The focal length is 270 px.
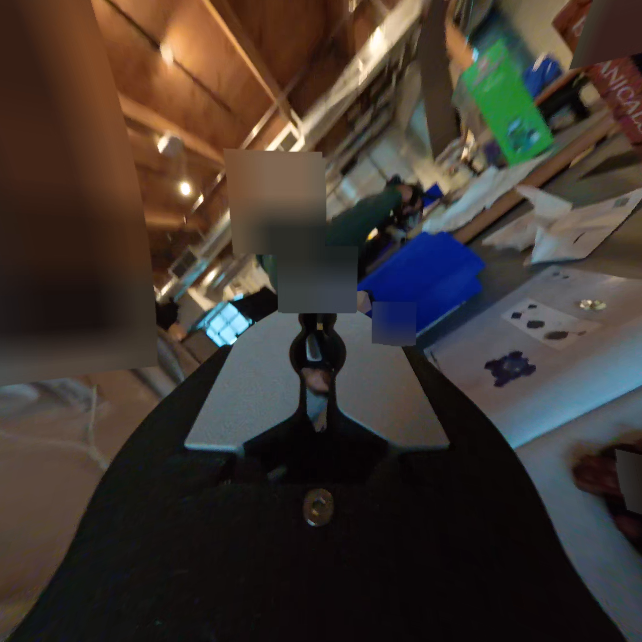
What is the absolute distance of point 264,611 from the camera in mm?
38

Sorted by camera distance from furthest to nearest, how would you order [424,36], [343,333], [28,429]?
[424,36]
[28,429]
[343,333]

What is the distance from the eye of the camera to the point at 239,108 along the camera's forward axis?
381.5 cm

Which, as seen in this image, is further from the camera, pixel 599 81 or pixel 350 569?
pixel 599 81

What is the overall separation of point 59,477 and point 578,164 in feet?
2.796

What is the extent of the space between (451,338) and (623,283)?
157 mm

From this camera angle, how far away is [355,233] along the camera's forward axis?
1.136 ft

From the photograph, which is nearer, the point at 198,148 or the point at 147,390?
the point at 147,390

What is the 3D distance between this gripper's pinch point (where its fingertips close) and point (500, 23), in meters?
7.497

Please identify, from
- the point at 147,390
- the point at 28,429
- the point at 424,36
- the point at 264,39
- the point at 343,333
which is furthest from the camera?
the point at 264,39

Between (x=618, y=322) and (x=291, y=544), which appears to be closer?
(x=291, y=544)

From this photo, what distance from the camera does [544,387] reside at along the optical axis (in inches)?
7.46

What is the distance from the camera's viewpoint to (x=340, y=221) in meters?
0.351

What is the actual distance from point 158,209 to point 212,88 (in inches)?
72.73

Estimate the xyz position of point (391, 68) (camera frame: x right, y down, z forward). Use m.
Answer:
(1.255, -4.489, 4.780)

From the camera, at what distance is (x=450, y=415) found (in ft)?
0.231

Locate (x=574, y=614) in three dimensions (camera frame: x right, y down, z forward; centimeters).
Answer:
(3.9, 4.5, 4.1)

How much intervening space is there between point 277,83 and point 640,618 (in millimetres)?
4882

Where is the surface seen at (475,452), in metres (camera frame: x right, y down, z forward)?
(0.036, 0.030, 0.062)

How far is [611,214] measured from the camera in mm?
302

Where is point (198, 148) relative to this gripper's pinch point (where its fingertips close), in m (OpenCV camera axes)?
(-1.614, -2.259, 3.397)

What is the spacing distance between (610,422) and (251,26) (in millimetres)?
4489

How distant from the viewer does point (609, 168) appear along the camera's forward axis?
0.408 m

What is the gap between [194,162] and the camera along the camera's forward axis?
3.899 metres

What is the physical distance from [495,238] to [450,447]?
50.6cm

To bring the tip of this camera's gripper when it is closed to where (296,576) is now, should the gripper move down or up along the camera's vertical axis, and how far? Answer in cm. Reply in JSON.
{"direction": "down", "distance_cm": 5.0}

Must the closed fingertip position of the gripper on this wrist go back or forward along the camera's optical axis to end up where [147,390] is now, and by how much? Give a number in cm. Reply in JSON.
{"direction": "forward", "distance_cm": 12.7}
